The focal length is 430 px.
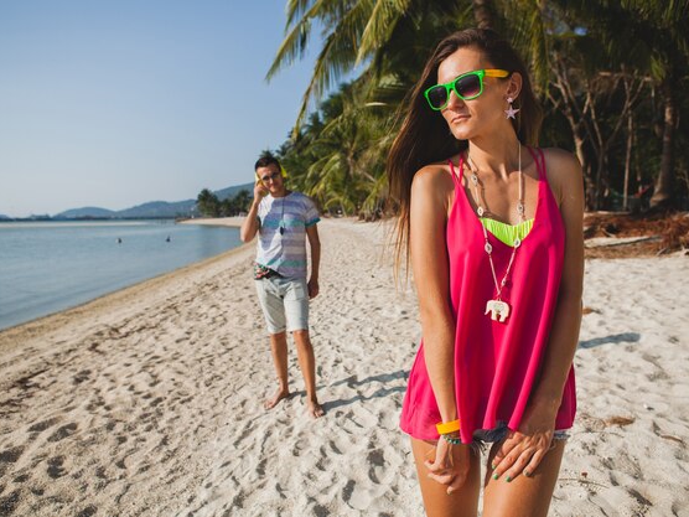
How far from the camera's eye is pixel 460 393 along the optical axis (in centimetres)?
114

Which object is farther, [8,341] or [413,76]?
[413,76]

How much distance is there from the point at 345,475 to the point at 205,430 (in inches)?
58.7

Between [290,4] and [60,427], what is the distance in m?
8.21

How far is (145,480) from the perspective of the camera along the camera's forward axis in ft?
9.98

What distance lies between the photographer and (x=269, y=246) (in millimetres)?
3645

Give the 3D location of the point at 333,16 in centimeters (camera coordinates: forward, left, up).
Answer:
(924, 22, 514)

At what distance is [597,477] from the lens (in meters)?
2.49

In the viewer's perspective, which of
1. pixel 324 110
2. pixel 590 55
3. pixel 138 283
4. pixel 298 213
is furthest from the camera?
pixel 324 110

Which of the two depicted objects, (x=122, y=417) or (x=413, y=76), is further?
(x=413, y=76)

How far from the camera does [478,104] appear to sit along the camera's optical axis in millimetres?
1172

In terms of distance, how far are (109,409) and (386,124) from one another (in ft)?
34.3

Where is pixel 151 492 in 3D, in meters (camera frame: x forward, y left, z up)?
(2.90, 1.29, -1.56)

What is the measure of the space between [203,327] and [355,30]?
21.5ft

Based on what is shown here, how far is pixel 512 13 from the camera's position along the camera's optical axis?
916cm

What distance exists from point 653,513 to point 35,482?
152 inches

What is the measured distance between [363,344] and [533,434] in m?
4.47

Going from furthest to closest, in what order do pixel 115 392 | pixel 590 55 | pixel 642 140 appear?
pixel 642 140, pixel 590 55, pixel 115 392

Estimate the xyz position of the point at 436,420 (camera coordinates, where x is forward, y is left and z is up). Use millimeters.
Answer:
(1204, -256, -450)

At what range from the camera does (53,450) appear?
3.50 metres

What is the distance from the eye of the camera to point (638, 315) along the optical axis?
17.1 feet

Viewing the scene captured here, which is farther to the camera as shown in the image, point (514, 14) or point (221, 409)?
point (514, 14)

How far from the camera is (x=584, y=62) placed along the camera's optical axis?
11.5 m
